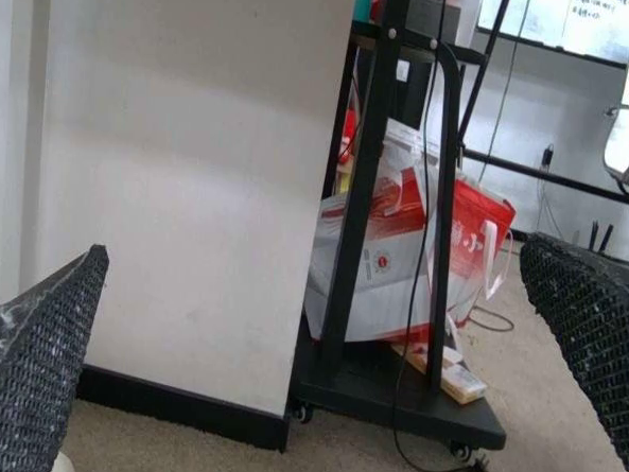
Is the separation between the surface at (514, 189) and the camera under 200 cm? no
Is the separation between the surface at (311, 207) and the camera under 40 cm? no
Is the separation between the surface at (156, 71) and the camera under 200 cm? yes
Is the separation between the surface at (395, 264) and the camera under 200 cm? yes
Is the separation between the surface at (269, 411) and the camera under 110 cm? yes
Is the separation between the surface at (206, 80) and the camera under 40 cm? no
